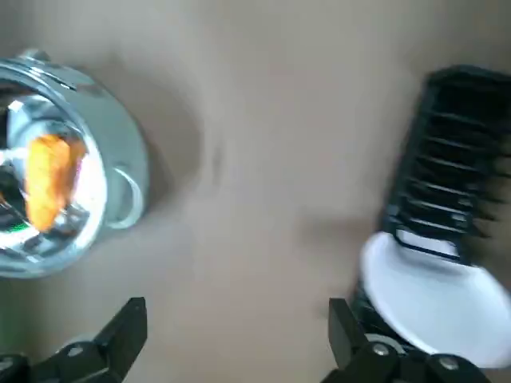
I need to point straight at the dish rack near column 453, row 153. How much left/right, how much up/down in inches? The in-plane displacement between the gripper axis and the dish rack amounts to 10.4 inches right and 3.0 inches up.
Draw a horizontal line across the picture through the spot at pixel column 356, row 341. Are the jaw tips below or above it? In the picture, the jaw tips are above the spot at pixel column 356, row 341.
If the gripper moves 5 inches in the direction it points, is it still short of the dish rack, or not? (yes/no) yes
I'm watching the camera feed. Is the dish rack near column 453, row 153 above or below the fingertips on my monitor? In the photo, the dish rack near column 453, row 153 is above the fingertips.
